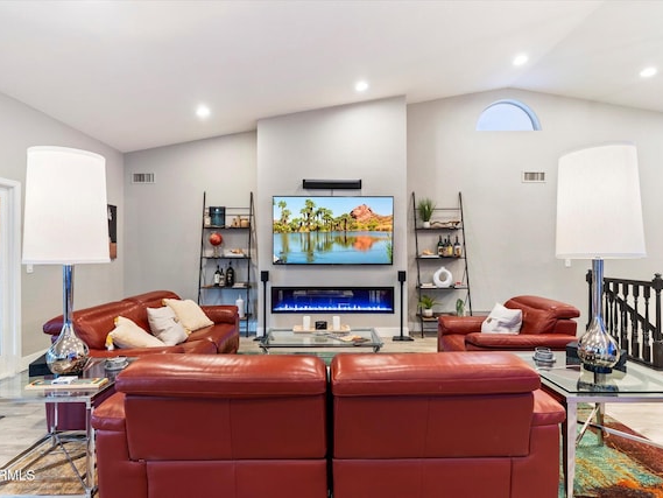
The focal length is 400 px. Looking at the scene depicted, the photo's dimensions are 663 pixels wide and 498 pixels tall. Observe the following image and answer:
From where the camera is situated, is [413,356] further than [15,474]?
No

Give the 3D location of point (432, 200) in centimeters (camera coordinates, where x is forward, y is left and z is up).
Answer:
(640, -163, 79)

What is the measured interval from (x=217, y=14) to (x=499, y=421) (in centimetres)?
344

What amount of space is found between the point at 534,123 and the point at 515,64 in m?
1.42

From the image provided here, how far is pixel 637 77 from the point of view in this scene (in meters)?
5.55

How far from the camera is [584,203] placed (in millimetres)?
2033

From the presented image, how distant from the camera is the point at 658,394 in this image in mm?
1856

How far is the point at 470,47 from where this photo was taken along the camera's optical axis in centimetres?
474

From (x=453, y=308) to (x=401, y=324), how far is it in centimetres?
105

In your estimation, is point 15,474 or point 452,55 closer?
point 15,474

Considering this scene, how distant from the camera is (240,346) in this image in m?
5.23

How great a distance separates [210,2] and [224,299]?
14.0 ft

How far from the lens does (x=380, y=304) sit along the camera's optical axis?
19.6 feet

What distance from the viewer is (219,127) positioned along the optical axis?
231 inches

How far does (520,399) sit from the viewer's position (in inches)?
60.1

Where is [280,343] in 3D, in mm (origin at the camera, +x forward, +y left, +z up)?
(3893, 507, -930)

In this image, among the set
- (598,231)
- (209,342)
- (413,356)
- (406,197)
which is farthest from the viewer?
(406,197)

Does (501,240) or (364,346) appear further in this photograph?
(501,240)

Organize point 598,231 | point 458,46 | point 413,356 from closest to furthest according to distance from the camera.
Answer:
point 413,356 → point 598,231 → point 458,46

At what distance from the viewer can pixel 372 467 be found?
1547 mm

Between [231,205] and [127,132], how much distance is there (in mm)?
1747

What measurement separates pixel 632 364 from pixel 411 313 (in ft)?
13.2

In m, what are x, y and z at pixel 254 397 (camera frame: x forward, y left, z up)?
(1.48, 0.29, -0.56)
